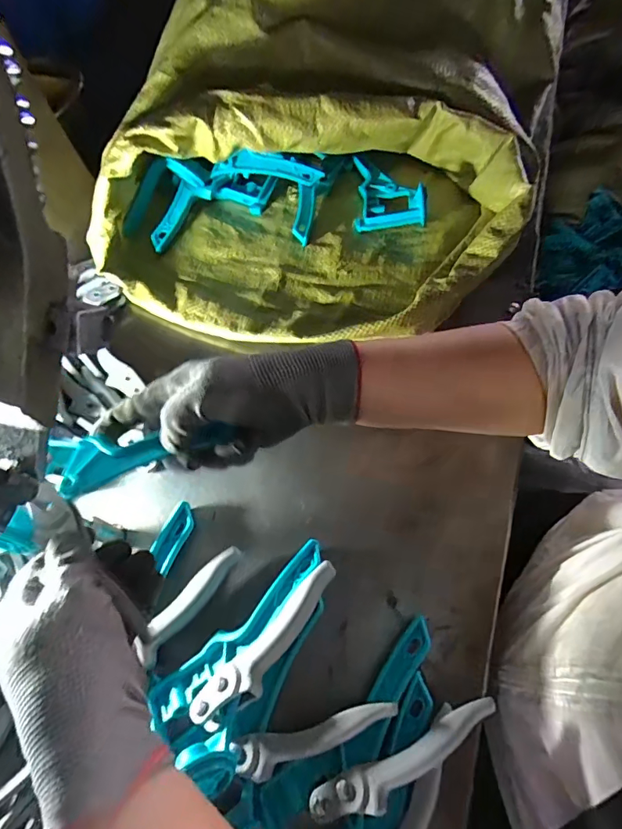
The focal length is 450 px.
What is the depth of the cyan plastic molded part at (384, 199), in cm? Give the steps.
Edge pixels: (361, 156), (361, 233)
Actual size ≈ 9.1 cm
Size in the image = 233 − 156 = 77 px
Depth = focal length × actual size / size in the image = 450 × 9.1 / 77 = 53.2 cm
